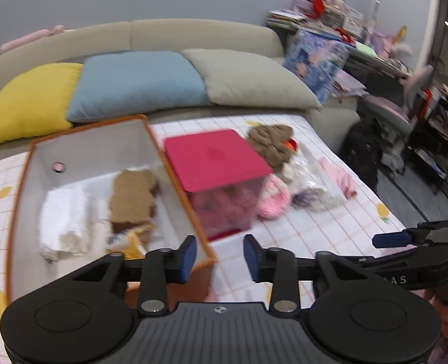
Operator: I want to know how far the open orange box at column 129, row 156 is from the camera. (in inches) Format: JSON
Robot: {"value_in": 15.7}
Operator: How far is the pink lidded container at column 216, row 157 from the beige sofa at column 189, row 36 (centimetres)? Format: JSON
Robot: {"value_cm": 112.8}
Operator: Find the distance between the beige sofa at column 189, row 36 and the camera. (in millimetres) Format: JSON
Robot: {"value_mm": 1073}
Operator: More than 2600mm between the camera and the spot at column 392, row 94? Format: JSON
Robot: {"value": false}
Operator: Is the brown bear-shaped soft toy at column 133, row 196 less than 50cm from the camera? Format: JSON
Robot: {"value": true}
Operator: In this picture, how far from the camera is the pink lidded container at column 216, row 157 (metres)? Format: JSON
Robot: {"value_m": 0.290}
